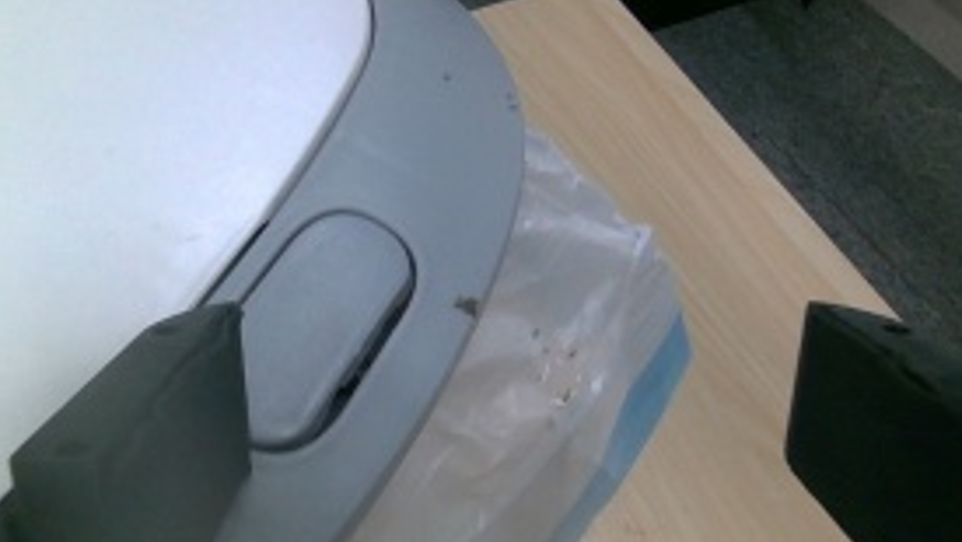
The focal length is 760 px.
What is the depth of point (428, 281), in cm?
12.4
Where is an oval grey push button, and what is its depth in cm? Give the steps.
Position in the image: (323, 323)
Endpoints: (252, 289), (362, 369)
Size in the image = √((362 − 252)² + (369 − 289)²) = 136 px
Actual size ≈ 2.1 cm
Depth = focal length × actual size ÷ size in the image = 760 × 2.1 ÷ 136 = 11.7 cm
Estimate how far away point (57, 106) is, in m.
0.13
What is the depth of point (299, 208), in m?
0.13
